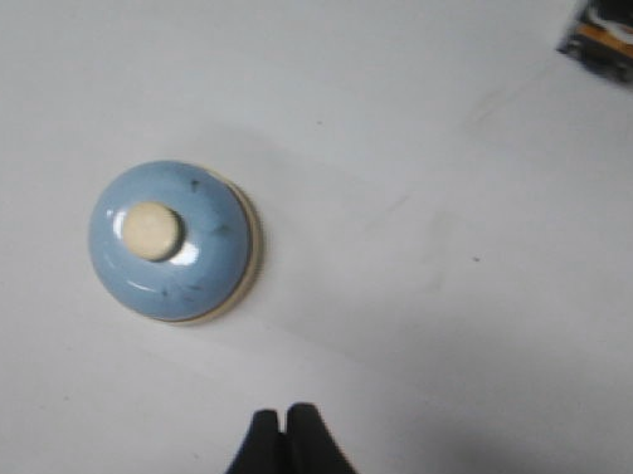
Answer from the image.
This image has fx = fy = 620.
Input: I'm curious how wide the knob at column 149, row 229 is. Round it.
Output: 2 cm
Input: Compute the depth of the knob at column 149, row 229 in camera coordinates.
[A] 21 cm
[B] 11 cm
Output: [A]
